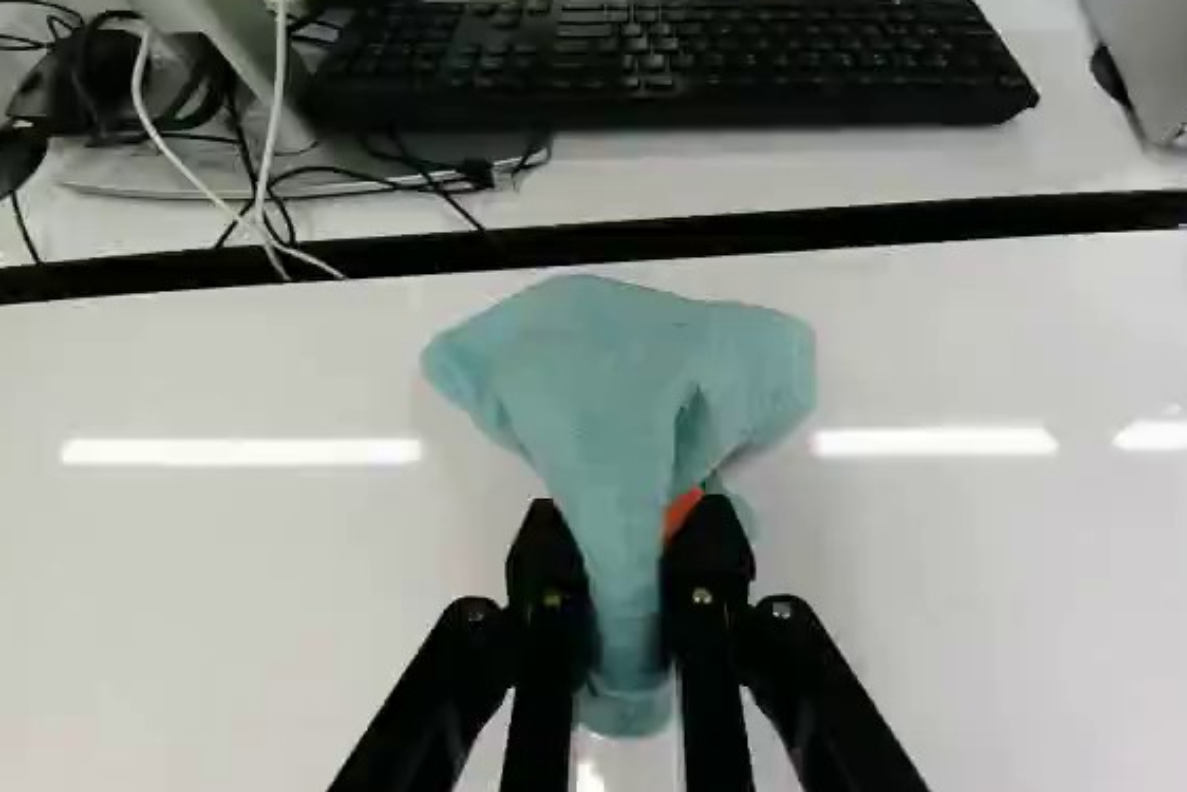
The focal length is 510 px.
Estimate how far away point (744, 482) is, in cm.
23.4
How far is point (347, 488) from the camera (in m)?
0.24
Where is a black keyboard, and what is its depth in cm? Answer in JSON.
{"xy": [742, 60], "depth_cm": 30.5}
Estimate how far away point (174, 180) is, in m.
0.32
